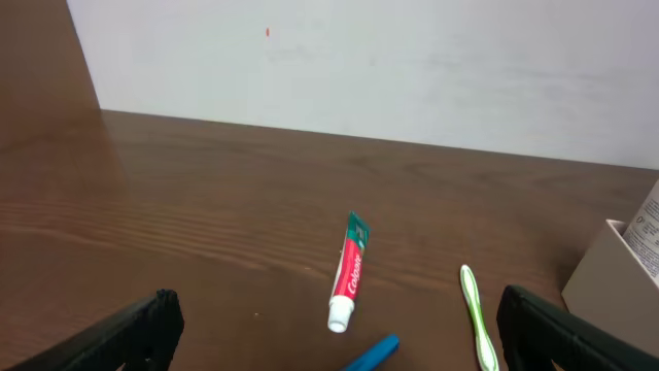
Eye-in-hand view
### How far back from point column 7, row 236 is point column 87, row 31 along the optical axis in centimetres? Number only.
24.0

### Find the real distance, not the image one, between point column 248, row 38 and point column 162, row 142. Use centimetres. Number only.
22.7

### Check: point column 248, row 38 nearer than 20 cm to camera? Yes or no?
No

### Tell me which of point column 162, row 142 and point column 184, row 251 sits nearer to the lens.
point column 184, row 251

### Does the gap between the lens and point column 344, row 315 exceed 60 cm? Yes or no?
No

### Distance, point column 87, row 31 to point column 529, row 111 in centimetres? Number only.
78.2

